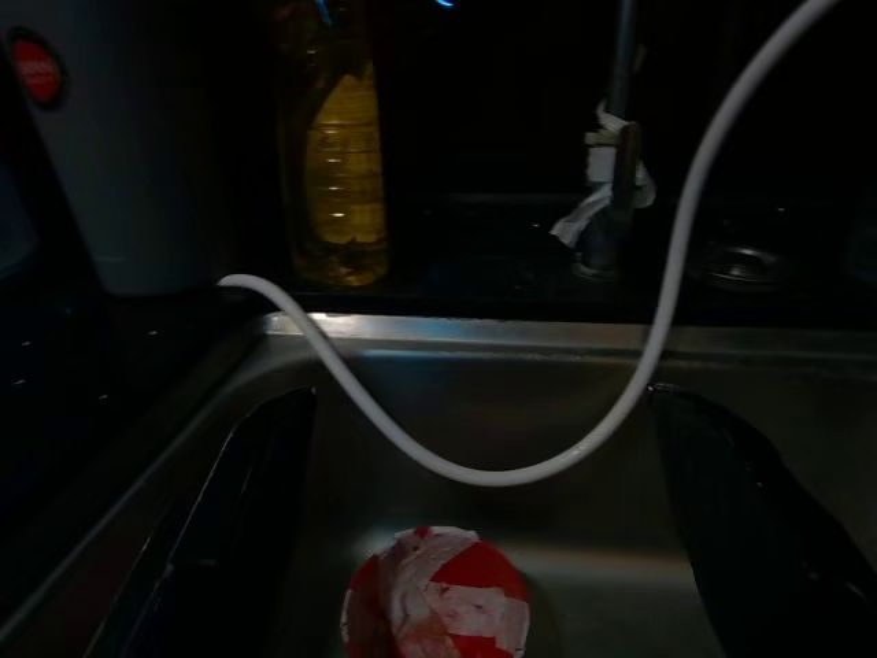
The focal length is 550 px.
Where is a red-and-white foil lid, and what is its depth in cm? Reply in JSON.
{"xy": [435, 599], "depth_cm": 41.2}
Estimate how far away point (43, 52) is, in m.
0.332
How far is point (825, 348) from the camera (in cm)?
36.2
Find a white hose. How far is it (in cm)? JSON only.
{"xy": [447, 469], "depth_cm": 38.1}
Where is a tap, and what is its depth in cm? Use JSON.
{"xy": [613, 150], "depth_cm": 36.5}
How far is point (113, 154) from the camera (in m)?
0.362
